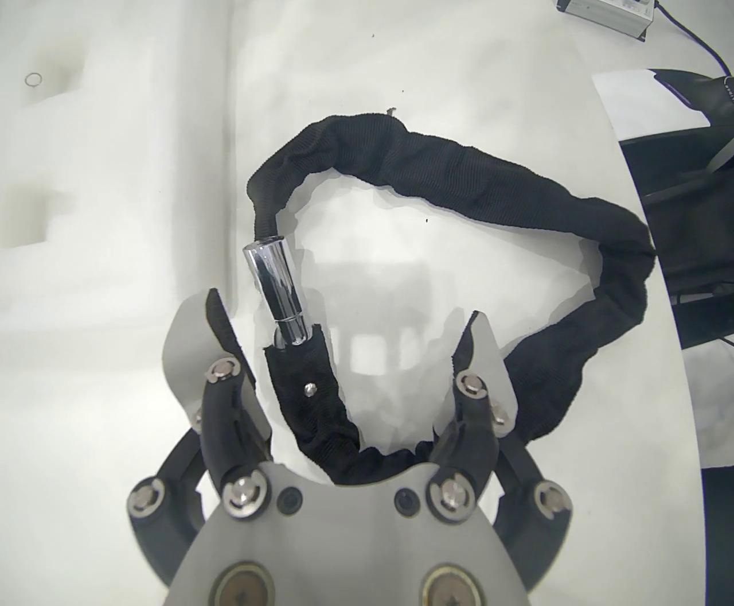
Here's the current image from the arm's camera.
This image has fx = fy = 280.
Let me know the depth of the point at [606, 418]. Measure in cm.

From the lens, the point at [606, 418] is about 13.5 cm away.

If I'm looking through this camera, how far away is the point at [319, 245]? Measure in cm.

Relative to the camera, the point at [319, 245] sits at a depth of 15.6 cm.

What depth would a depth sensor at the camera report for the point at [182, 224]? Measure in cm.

The distance between the lens and the point at [182, 224] is 12.2 cm.

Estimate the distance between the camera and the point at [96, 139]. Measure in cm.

The point at [96, 139] is at a depth of 13.3 cm.

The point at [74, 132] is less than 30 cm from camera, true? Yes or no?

yes

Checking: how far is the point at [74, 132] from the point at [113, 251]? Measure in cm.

The distance of the point at [74, 132] from the point at [113, 251] is about 8.1 cm.

